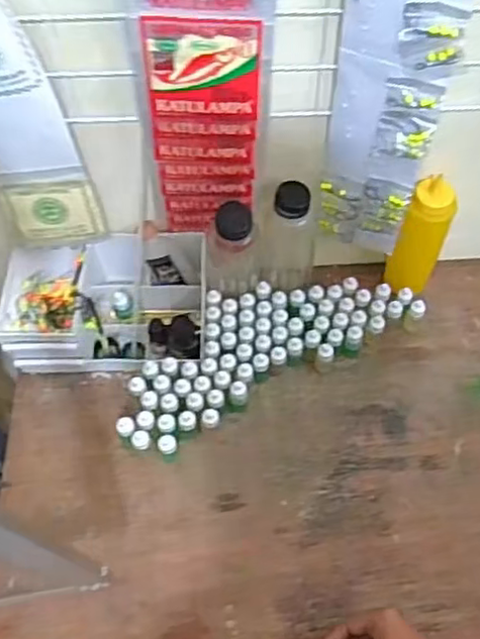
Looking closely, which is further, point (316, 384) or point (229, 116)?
point (316, 384)

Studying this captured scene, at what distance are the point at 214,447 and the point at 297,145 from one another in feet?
1.19

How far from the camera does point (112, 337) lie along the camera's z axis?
825 mm

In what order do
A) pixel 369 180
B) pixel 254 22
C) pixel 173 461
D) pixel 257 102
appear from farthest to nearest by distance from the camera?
pixel 173 461, pixel 369 180, pixel 257 102, pixel 254 22

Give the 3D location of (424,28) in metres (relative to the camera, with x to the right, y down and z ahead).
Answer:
(0.147, -0.232, 0.501)

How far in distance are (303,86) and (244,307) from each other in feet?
0.95

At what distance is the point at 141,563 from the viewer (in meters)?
0.71

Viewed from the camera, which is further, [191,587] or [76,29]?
[191,587]

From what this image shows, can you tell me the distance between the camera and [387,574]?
2.323 feet

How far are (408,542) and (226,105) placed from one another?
0.50m

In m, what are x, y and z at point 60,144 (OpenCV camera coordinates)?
(-0.177, -0.173, 0.647)

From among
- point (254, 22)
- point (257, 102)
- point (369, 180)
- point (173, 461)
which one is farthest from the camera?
point (173, 461)

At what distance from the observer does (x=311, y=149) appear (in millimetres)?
684

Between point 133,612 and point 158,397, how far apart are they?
22.4 cm

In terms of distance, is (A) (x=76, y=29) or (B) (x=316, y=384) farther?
(B) (x=316, y=384)

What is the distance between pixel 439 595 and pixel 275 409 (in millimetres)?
269

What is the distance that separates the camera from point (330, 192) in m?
0.72

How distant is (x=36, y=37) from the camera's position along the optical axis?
1.798ft

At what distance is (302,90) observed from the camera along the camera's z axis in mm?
814

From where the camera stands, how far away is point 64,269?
0.79 metres

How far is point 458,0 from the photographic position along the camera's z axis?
481 mm

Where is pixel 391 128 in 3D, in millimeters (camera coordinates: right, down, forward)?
(145, -182, 605)

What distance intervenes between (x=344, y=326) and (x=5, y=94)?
0.45 metres
